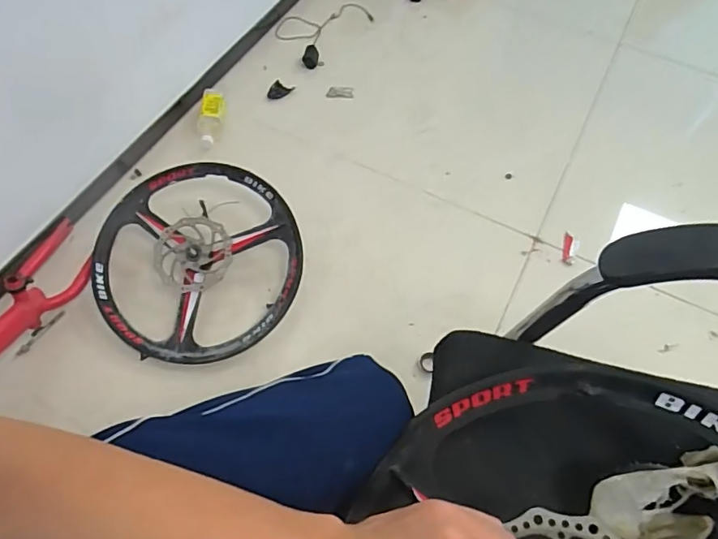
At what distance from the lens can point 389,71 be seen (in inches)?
58.72

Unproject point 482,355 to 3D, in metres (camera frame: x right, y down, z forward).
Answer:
(0.132, 0.092, 0.563)

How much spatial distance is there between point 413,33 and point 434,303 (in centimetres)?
93.8

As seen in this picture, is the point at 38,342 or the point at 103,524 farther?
the point at 38,342

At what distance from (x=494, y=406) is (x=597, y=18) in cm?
157.5

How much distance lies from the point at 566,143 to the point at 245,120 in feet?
2.685

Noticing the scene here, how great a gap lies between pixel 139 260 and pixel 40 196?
0.220 meters

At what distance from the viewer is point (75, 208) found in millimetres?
1169

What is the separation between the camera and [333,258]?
3.720 ft

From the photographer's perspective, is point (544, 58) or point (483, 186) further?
point (544, 58)

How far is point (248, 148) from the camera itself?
1.281 m

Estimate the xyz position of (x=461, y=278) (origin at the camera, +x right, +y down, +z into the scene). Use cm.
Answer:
(21.5, 1.8, 110.2)

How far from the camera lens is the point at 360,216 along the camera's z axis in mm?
1196

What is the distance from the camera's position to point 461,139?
1362 millimetres

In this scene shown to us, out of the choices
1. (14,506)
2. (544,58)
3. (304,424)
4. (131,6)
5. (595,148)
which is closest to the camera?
(14,506)

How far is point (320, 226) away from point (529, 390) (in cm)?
76.1

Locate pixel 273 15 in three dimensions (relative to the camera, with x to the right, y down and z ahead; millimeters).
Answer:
(-251, -740, 1532)

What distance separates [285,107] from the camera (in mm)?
1401

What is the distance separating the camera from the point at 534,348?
1.854 ft

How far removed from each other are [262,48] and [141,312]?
2.798 ft

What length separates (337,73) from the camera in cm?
146.6

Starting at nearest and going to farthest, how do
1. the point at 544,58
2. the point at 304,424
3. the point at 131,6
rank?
1. the point at 304,424
2. the point at 131,6
3. the point at 544,58

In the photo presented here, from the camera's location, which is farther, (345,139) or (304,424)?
(345,139)
